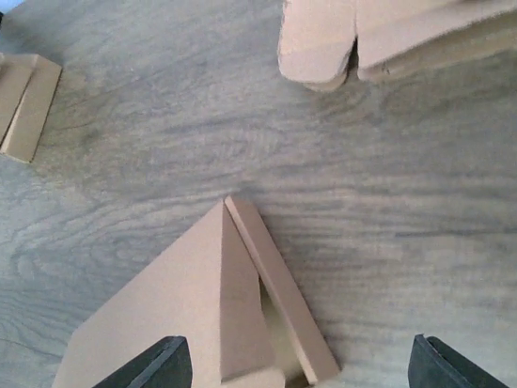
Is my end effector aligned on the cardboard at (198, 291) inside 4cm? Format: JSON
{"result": false}

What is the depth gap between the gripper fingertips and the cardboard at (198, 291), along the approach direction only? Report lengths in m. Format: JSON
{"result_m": 0.09}

